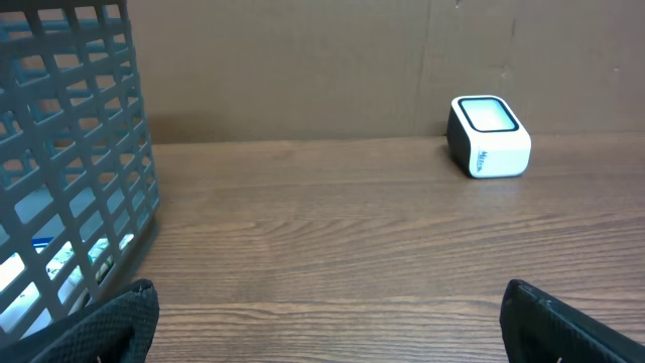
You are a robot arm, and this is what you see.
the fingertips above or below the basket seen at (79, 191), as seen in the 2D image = below
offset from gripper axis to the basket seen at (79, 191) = 17.1 cm left, 3.3 cm down
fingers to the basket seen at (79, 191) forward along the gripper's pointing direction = 13.0 cm
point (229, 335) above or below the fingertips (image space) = below
